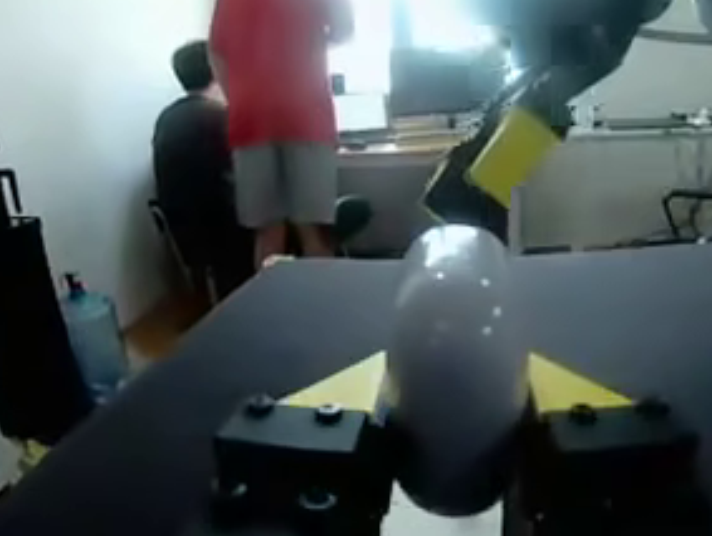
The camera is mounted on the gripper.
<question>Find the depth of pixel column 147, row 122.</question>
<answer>2.48 metres.</answer>
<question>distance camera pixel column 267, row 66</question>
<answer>1.44 metres.</answer>
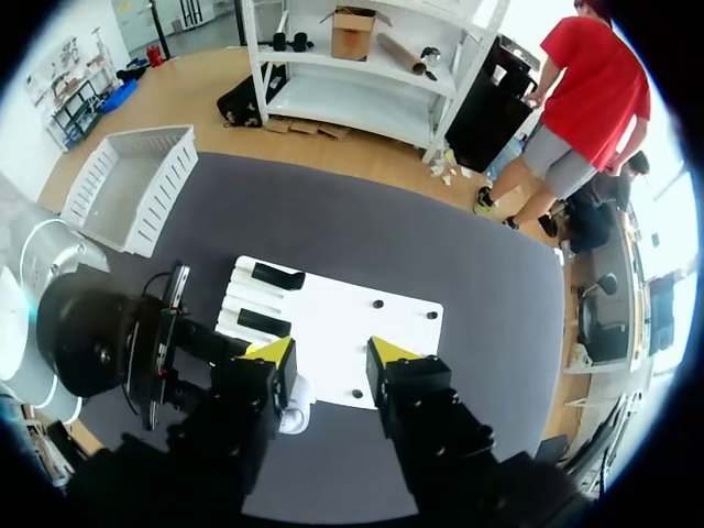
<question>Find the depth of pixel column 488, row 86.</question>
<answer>0.82 metres.</answer>
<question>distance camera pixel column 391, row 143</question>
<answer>1.40 metres.</answer>
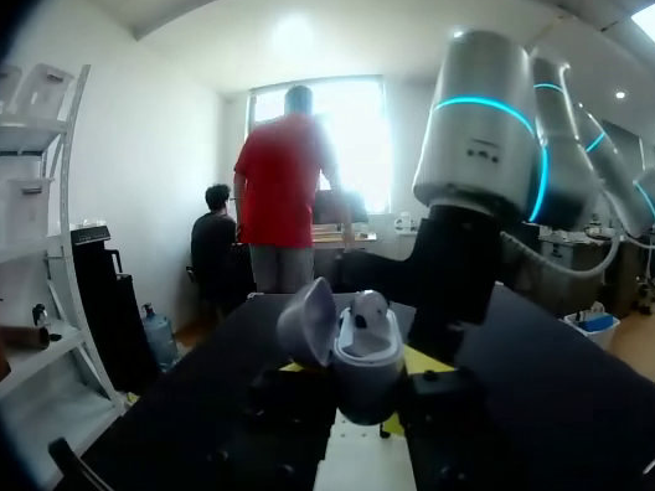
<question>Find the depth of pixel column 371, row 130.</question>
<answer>2.64 metres.</answer>
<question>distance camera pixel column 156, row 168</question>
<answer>1.88 metres.</answer>
